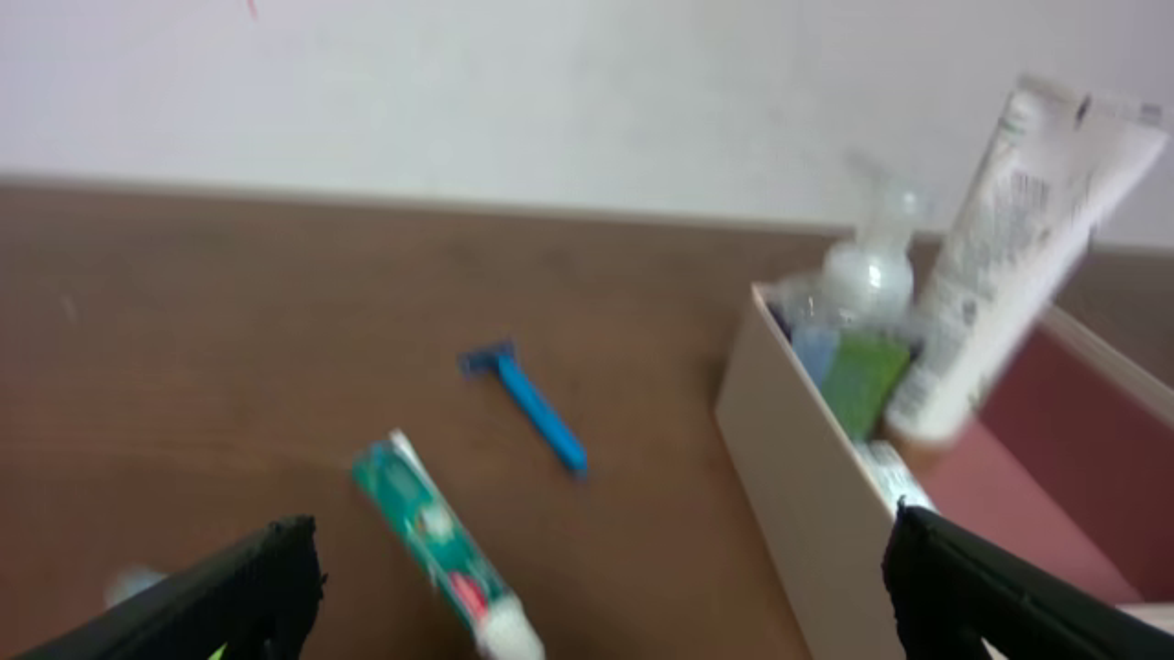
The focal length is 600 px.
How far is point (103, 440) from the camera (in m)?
0.305
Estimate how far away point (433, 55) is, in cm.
51.8
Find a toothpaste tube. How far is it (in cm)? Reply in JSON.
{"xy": [389, 473], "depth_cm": 29.2}
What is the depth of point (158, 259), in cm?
45.3
